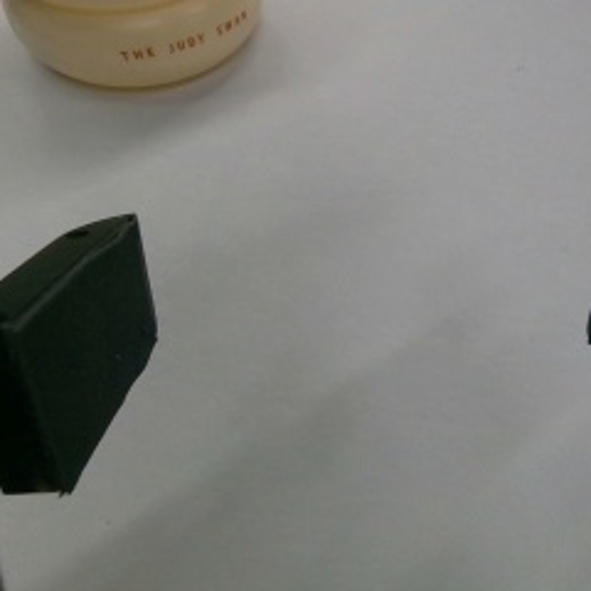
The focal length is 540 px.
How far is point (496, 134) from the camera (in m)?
0.21
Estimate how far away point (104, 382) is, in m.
0.08
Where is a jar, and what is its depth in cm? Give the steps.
Location: (131, 38)
Edge pixels: (25, 44), (242, 44)
Span in the image = 242 - 25 = 217 px
True span ~ 7.9 cm
Distance from the camera = focal length * true span / span in the image = 540 * 7.9 / 217 = 19.7 cm
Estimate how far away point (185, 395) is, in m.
0.15
